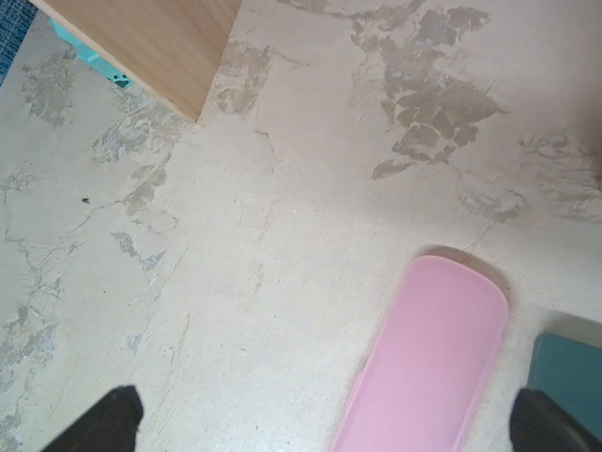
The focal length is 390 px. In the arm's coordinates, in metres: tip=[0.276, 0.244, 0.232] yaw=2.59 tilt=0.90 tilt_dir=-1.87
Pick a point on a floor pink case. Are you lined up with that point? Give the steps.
Floor pink case: pixel (418, 387)
Spot straight below the gripper: (415, 385)
Offset right in the picture ≈ 0.002 m
Offset up in the picture ≈ -0.001 m
Picture right, in the arm's axes = (cos(yaw), sin(yaw)) = (cos(2.59), sin(2.59)) = (-0.852, 0.524)
Picture up, in the arm's axes = (-sin(yaw), cos(yaw)) = (-0.524, -0.852)
Move = offset right × picture right + offset up × picture up = 0.002 × (-0.852, 0.524) + (-0.001) × (-0.524, -0.852) = (-0.001, 0.002) m
New position = tip + move = (0.276, 0.244) + (-0.001, 0.002) = (0.275, 0.246) m
Length of the move = √((-0.001)² + 0.002²) = 0.002 m
Lined up (within 0.02 m)? 0.002 < 0.02, so yes
